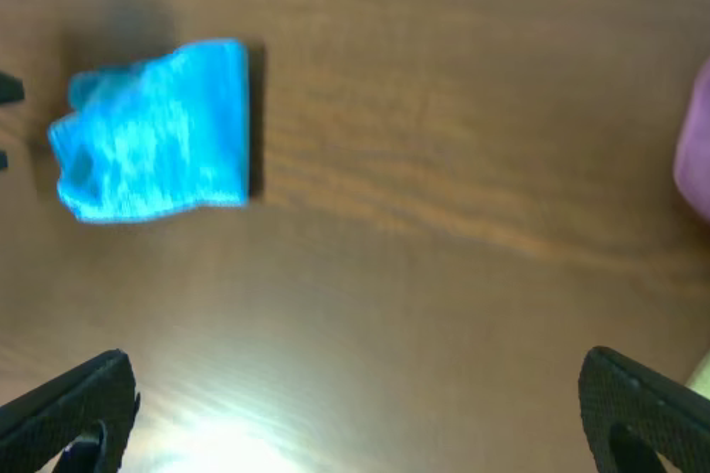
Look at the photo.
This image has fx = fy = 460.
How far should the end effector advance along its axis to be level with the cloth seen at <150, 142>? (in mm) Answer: Roughly 270 millimetres.
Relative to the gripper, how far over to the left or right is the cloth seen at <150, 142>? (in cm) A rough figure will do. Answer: About 15 centimetres to the left.
